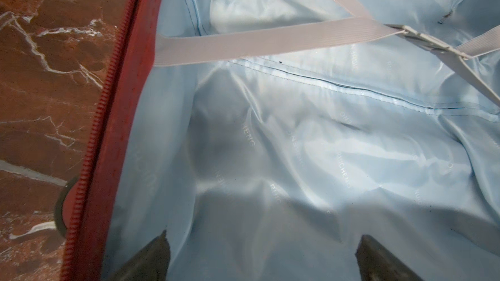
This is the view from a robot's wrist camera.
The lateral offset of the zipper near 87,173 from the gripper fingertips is 7 cm left.
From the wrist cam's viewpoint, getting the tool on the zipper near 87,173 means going up.
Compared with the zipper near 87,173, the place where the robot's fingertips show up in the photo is lower.
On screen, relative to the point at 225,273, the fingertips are higher.
